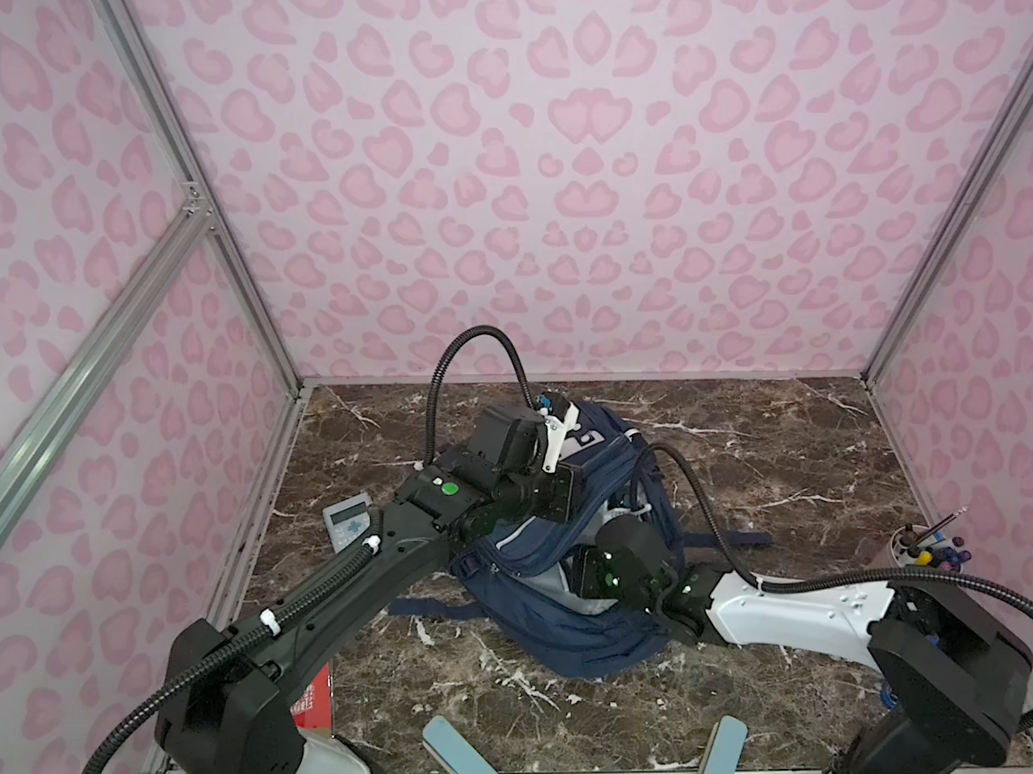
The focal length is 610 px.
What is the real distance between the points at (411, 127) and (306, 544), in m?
0.67
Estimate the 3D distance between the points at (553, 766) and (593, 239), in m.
0.81
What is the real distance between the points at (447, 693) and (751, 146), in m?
0.92
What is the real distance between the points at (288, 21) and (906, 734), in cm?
106.4
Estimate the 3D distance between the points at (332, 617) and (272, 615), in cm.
4.4
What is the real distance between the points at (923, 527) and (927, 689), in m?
0.50
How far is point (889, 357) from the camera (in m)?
1.20
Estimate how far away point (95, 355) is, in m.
0.71
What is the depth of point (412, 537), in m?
0.52
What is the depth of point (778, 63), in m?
0.83
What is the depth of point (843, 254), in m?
1.06
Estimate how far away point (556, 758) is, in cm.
79.6
